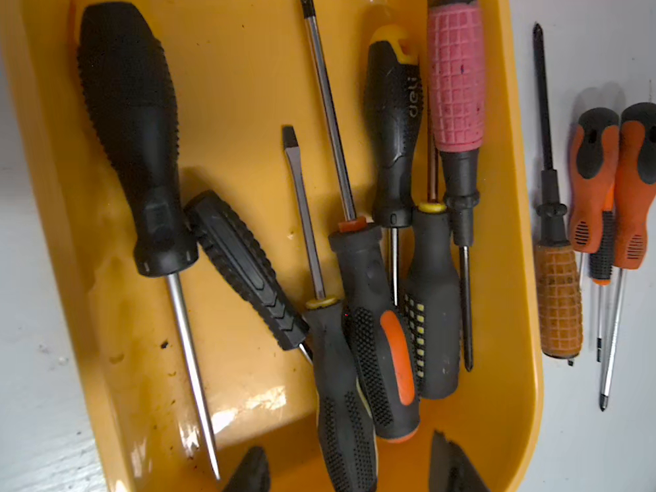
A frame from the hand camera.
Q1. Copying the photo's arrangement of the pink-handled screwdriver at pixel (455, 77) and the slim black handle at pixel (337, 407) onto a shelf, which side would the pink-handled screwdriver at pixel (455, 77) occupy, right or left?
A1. right

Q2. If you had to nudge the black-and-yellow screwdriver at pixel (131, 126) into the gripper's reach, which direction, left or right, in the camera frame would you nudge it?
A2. right

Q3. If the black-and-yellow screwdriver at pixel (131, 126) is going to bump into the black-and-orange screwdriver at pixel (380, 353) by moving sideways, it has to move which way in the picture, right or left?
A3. right

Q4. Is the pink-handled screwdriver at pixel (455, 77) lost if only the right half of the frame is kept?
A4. no

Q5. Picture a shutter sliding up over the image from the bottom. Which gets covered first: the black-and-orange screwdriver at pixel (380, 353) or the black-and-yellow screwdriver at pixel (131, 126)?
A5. the black-and-orange screwdriver

